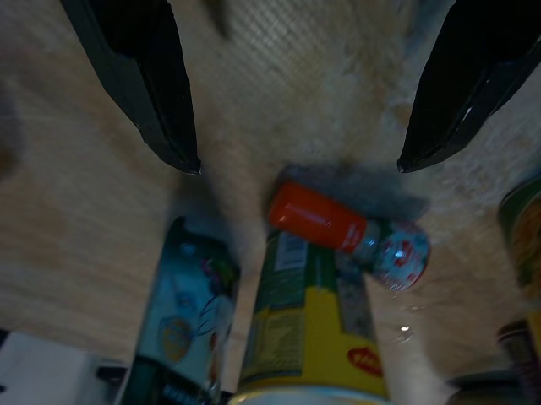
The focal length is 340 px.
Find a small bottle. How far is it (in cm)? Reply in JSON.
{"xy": [391, 249], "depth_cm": 19.1}
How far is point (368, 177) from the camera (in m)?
0.188
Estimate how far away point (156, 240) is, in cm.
24.9
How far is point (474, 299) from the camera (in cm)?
28.6
